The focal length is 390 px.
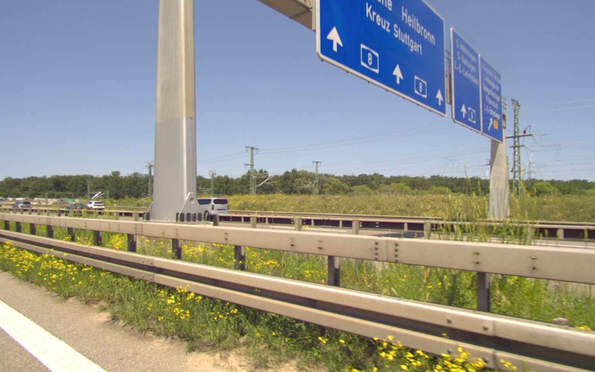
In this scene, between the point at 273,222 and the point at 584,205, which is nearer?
the point at 273,222

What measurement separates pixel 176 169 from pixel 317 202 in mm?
34207

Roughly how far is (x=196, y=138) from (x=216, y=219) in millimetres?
27426

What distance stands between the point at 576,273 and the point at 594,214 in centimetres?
2962

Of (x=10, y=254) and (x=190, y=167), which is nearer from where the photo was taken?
(x=190, y=167)

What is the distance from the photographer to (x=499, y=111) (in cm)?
2399

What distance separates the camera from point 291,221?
794 cm

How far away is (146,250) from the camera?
10466 millimetres

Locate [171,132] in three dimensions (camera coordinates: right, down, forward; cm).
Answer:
(-252, -103, 782)

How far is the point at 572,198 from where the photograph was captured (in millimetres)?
28405

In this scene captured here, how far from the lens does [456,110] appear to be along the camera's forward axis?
59.7 ft

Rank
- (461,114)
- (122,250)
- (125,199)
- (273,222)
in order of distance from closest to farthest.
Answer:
(273,222) → (122,250) → (461,114) → (125,199)

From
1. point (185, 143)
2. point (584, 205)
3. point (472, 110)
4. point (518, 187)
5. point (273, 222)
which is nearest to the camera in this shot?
point (518, 187)

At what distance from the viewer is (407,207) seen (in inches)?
1353

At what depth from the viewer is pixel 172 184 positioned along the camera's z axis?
7727 millimetres

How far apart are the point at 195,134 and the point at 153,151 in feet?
3.59

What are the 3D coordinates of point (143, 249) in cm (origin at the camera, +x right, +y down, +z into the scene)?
(-411, 166, 1042)

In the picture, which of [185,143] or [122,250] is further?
[122,250]

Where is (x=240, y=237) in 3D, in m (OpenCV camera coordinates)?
(-1.24, 1.09, 8.40)

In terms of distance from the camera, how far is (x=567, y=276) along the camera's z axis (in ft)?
7.15

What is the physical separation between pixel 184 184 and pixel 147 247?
3.96m

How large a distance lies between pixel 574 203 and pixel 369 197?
1756 centimetres

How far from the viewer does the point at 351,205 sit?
38.3 meters
